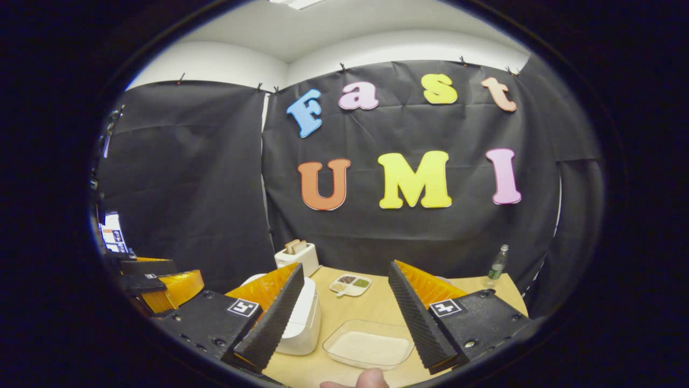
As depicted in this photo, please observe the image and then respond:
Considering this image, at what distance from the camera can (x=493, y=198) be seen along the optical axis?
0.604m

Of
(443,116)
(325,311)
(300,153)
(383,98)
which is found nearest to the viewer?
(325,311)

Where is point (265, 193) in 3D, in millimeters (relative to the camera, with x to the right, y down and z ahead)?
(-547, -35, 1065)

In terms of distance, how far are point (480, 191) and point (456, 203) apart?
147mm

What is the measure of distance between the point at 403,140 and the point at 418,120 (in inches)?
6.06

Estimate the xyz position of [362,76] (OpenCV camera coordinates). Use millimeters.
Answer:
(94, -845, 810)

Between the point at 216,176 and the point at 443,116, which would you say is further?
the point at 216,176

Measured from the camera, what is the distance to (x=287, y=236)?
1.035 metres

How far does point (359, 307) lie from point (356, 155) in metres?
0.801

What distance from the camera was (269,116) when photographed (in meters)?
1.018

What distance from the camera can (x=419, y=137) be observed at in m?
0.759

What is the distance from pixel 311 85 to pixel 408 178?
94.4 cm

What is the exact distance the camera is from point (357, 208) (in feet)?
2.906

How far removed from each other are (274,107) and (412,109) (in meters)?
0.940

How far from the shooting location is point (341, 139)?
89.0 cm

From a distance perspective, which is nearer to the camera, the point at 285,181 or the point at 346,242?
the point at 346,242

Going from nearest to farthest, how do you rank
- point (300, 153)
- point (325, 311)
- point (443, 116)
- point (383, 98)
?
point (325, 311)
point (443, 116)
point (383, 98)
point (300, 153)

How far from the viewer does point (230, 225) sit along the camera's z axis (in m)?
0.842

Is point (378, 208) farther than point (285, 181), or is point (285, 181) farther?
point (285, 181)

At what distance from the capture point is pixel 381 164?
2.760ft

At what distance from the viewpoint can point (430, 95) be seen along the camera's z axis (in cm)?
69.3

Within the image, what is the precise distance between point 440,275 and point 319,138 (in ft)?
3.552

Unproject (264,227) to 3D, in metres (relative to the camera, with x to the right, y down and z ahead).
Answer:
(-0.534, 0.217, 1.002)
